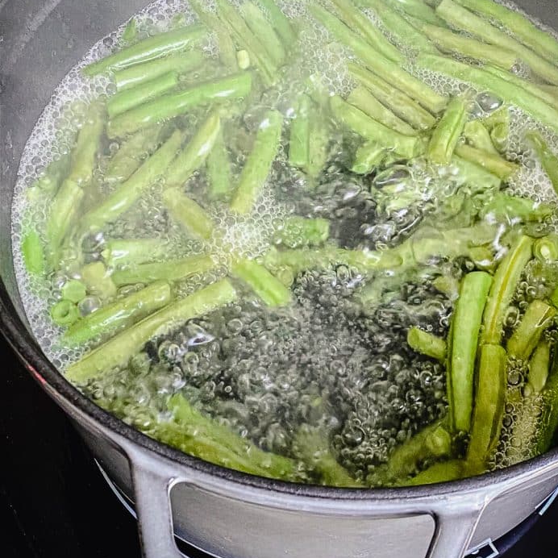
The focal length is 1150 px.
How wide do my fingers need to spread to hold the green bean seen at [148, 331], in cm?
around 0.8 cm
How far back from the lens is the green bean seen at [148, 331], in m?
around 0.456 m
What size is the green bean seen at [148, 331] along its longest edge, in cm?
around 7.4 cm
